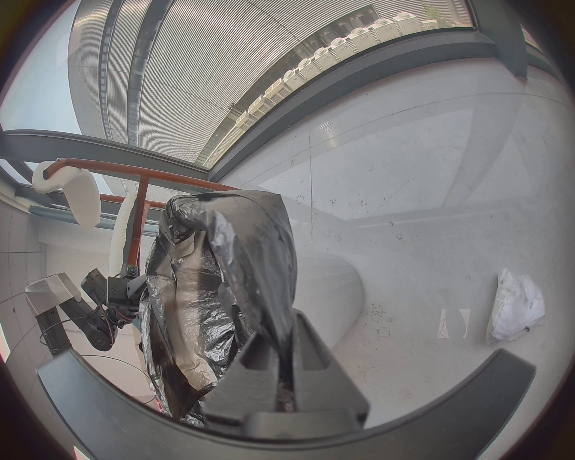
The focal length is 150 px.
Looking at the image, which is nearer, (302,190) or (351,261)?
(351,261)

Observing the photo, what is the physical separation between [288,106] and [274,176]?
24.1 centimetres

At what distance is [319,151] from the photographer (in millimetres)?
380

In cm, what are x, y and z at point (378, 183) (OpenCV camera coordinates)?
(17.7, -9.2, 27.0)

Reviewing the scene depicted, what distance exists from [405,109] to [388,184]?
182 millimetres

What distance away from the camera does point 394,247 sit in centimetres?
23.9

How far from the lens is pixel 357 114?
1.017 feet

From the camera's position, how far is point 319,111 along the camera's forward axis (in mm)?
395

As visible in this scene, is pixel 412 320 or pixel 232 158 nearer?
pixel 412 320

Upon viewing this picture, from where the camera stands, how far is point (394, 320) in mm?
216

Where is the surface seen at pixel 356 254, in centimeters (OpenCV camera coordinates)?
(13.5, 4.5, 28.8)

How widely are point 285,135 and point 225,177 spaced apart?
48.4cm

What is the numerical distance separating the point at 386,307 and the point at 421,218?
0.165 metres

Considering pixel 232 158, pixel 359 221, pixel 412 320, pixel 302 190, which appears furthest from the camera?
pixel 232 158

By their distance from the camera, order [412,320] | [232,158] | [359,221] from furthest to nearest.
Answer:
[232,158] > [359,221] > [412,320]

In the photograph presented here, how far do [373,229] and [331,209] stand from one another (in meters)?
0.102

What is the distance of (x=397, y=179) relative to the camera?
24.3 cm

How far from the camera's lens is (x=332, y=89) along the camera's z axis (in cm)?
32.6

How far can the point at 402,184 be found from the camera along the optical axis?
0.779 ft

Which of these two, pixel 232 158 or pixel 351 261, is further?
pixel 232 158

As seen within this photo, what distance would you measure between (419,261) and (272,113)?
2.005ft

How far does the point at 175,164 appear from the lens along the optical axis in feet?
2.438

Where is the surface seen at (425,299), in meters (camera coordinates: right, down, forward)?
(0.224, 0.111, 0.188)
